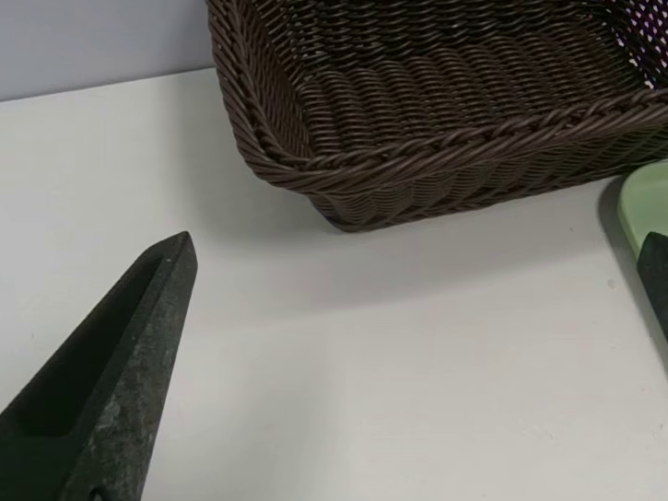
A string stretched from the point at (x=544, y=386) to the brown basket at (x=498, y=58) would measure 9 inches.
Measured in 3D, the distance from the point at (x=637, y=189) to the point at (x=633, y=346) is 4 inches.
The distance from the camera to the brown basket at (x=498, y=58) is 16 inches.
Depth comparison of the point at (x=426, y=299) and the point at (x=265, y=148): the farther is the point at (x=426, y=299).
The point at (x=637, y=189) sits 14 inches from the camera.
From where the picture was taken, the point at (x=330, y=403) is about 12 inches away.
